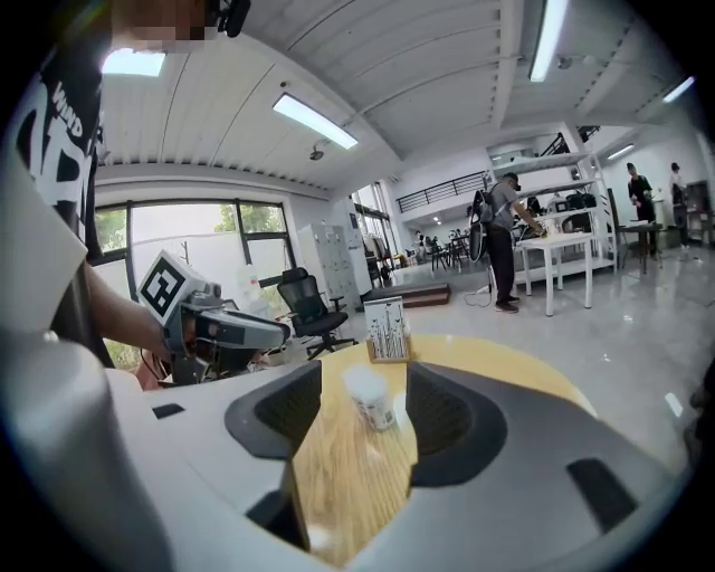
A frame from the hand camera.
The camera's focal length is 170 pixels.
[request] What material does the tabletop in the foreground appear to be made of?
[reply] The tabletop appears to be made of wood or a wood-grain laminate.
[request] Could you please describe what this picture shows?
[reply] A wide-angle view between two gripper jaws shows a small white container and a patterned upright card on a round table, with a person holding another gripper device at the left and several people working in a spacious room behind.
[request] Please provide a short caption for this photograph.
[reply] Gripper view of a bright workspace
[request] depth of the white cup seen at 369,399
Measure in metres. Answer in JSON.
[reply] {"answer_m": 0.18}
